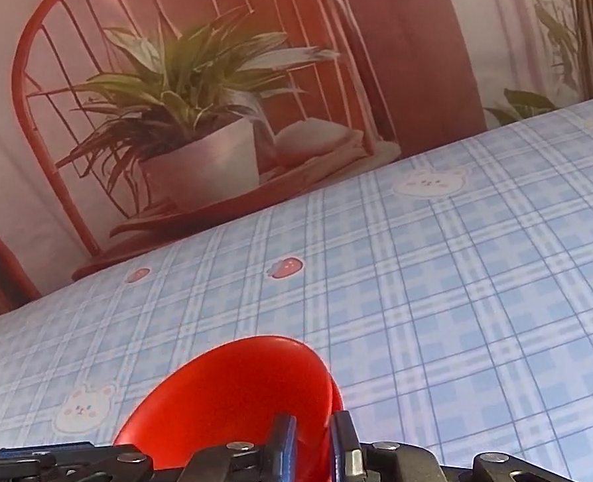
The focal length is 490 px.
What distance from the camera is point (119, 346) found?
0.381 m

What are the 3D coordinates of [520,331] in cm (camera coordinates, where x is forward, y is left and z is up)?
(23.5, -11.6, -4.5)

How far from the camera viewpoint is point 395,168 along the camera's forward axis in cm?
45.0

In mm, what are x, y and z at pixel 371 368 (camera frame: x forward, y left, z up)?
(259, -40, -68)

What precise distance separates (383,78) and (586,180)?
27.8 cm

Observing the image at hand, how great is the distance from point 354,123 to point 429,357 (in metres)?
0.367

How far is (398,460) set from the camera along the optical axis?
0.087 metres

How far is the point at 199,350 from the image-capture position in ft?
1.096

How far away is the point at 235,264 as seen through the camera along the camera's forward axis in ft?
1.354

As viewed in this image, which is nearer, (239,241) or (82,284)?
(239,241)

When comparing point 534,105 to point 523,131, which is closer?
point 523,131

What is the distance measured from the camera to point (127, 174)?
1.882 feet

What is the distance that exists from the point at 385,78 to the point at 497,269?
32.0 centimetres

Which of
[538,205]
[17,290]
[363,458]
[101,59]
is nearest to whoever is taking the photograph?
[363,458]

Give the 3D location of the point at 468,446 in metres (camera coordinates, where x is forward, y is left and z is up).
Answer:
(0.196, -0.076, -0.089)

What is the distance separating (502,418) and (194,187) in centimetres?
46.2

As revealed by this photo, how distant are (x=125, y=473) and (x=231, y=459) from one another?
21 millimetres

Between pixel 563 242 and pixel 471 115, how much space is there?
1.038ft

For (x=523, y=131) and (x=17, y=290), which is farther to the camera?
(x=17, y=290)

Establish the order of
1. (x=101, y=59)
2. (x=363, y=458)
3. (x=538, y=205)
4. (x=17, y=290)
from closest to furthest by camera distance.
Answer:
(x=363, y=458)
(x=538, y=205)
(x=101, y=59)
(x=17, y=290)

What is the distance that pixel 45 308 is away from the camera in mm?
522

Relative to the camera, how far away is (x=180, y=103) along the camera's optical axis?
530 millimetres

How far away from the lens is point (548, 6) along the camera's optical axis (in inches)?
18.23
